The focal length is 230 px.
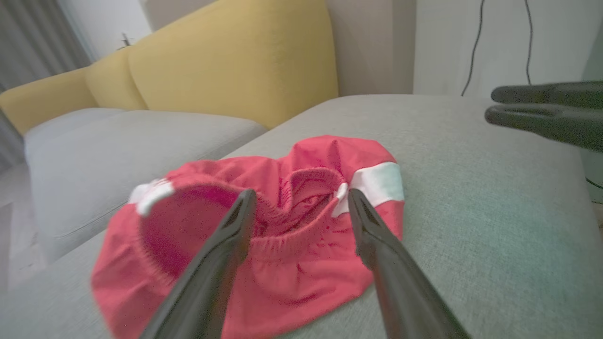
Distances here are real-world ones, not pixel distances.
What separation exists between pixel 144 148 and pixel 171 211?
56.6 cm

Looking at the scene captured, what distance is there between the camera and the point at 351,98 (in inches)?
23.31

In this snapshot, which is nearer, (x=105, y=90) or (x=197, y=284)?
(x=197, y=284)

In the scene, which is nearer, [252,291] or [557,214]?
[252,291]

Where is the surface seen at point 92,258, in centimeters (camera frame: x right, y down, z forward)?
(-23.4, 8.8, 24.6)

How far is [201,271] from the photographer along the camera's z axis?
63mm

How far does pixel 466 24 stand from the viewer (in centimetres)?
73.8

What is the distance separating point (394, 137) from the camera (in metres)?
0.34

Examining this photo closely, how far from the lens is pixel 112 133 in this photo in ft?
2.57

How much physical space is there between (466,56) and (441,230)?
889 mm

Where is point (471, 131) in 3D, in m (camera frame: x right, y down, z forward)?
(0.246, -0.070, 0.327)

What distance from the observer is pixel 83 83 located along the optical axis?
1.95 m

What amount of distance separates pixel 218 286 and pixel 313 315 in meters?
0.11

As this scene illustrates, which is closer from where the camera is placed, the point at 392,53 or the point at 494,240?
the point at 494,240

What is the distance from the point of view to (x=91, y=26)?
2.04m

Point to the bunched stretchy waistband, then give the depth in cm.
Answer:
(287, 242), 15.4 cm

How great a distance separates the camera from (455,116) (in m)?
0.38

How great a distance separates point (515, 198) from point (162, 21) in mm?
1819
